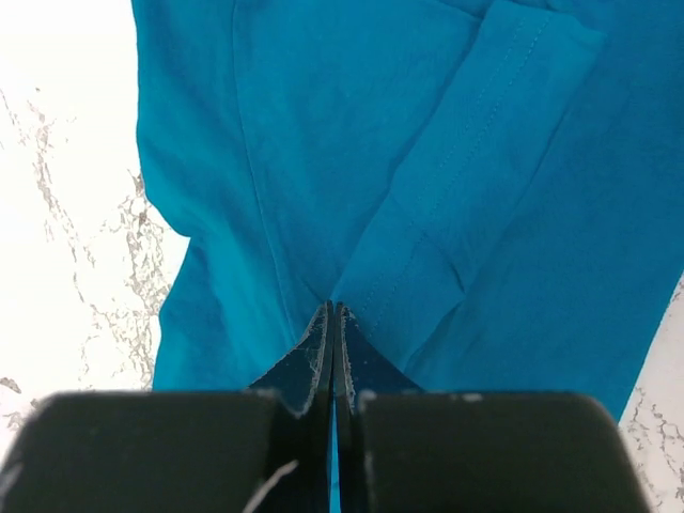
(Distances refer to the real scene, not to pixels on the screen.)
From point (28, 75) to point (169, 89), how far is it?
0.11m

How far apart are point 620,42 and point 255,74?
0.445ft

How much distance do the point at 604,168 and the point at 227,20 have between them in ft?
0.52

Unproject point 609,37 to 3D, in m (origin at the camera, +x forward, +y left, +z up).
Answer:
(0.146, -0.095, 0.078)

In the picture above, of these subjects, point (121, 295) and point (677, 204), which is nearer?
point (677, 204)

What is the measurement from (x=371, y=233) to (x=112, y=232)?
0.461 feet

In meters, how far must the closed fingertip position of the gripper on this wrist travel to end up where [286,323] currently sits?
0.03

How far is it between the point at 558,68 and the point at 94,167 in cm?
21.4

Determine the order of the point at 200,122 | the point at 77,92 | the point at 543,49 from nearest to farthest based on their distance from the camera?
the point at 543,49 < the point at 200,122 < the point at 77,92

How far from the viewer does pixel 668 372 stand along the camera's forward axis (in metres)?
0.16

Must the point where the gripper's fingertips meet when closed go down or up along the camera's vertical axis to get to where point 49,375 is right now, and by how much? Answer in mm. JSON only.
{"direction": "down", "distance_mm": 47}

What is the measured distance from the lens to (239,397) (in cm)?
3.4

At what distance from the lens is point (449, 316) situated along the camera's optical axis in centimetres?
16.5

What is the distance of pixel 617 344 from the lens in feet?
0.52

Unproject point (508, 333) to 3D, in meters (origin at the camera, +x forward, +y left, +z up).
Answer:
(0.165, -0.067, -0.030)

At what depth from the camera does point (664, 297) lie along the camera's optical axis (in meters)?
0.15

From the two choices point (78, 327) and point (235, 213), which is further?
point (78, 327)

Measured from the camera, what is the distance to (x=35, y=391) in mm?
240

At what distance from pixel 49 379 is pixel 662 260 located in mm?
305

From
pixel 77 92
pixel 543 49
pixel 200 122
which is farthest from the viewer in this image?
pixel 77 92

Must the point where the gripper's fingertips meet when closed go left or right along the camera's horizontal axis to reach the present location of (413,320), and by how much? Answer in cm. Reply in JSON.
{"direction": "right", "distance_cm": 3.0}

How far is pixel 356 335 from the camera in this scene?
0.11 metres

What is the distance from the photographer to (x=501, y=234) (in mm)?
158

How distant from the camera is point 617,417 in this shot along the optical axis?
0.536 ft

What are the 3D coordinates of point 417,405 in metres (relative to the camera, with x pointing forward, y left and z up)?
(0.033, -0.006, -0.012)

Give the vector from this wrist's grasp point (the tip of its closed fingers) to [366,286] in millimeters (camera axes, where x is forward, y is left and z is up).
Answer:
(9, -12, 10)
